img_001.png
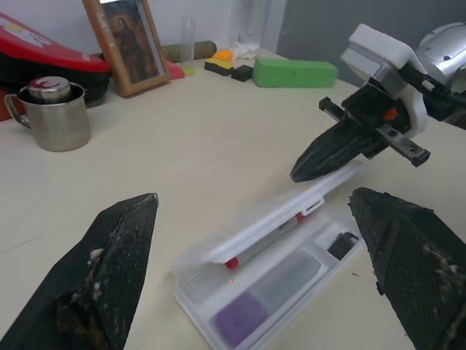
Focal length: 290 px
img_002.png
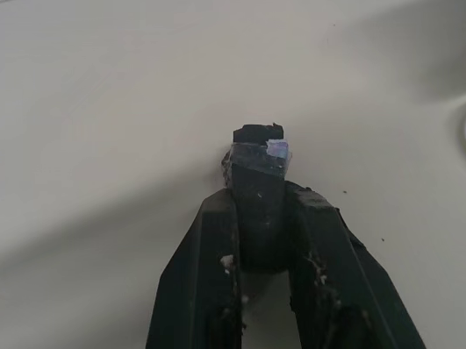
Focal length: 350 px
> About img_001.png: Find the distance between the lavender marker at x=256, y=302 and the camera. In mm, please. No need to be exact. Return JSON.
{"result_mm": 252}
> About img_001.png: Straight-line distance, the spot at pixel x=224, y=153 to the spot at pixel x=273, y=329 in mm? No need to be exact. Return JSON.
{"result_mm": 260}
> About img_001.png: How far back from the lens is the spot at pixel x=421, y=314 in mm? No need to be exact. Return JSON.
{"result_mm": 67}
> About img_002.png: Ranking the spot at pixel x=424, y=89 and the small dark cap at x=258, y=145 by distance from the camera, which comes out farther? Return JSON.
{"result": "spot at pixel x=424, y=89"}
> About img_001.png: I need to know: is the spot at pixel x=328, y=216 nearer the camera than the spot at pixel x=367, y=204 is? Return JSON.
{"result": false}
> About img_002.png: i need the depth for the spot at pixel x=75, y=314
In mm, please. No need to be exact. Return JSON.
{"result_mm": 98}
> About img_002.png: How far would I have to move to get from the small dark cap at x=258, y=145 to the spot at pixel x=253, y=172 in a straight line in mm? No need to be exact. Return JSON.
{"result_mm": 10}
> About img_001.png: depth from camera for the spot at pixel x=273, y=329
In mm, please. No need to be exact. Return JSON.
{"result_mm": 236}
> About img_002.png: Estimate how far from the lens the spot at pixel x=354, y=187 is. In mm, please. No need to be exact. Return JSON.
{"result_mm": 117}
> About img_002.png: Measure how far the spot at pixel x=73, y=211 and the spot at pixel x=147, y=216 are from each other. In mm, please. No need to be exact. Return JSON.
{"result_mm": 25}
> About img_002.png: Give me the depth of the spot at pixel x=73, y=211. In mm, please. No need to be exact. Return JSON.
{"result_mm": 114}
